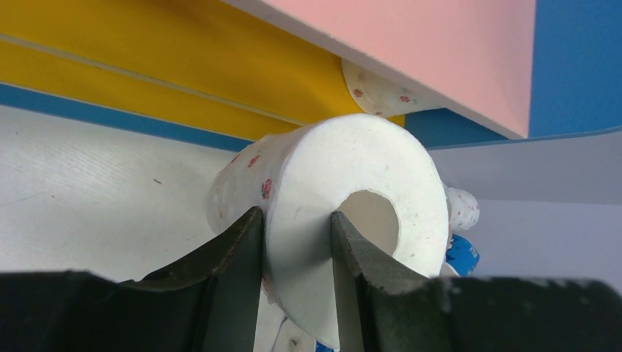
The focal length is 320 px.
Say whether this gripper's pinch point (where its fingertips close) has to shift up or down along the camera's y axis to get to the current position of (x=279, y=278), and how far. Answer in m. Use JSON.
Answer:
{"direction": "down", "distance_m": 0.024}

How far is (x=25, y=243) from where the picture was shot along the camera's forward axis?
38.5 cm

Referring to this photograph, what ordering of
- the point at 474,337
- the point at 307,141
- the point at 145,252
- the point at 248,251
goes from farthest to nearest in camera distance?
1. the point at 145,252
2. the point at 307,141
3. the point at 248,251
4. the point at 474,337

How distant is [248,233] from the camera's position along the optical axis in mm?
109

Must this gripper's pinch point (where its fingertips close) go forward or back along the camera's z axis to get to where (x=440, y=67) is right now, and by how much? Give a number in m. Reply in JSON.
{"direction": "forward", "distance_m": 0.041}

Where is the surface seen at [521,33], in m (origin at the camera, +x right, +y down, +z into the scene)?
(0.172, -0.119, 0.254)

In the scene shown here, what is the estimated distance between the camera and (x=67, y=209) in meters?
0.409

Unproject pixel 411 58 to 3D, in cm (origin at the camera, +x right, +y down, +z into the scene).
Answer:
(5.7, -6.7, 17.4)

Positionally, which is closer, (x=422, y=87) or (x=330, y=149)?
(x=330, y=149)

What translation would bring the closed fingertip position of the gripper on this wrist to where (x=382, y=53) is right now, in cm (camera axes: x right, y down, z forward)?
(4.3, -8.2, 1.2)

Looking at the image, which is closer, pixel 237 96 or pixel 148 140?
pixel 237 96

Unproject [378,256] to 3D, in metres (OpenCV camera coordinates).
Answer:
(0.020, 0.022, 0.090)

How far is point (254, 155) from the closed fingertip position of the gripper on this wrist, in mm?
49

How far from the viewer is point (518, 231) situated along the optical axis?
0.790 meters

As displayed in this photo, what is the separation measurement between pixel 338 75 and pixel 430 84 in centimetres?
14.6

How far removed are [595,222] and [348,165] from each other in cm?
82.3

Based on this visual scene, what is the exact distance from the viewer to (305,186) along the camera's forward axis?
0.428 feet

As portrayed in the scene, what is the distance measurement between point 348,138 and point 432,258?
8.0 cm

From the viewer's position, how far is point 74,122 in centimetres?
41.4

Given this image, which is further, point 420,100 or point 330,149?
point 420,100

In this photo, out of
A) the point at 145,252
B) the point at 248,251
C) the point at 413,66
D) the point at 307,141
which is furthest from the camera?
the point at 145,252

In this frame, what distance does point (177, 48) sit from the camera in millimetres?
228

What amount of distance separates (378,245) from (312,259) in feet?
0.136

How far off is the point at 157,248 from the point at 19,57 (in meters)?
0.287

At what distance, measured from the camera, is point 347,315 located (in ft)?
0.286

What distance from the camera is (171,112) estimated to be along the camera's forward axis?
351 mm

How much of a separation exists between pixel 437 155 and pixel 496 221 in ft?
0.844
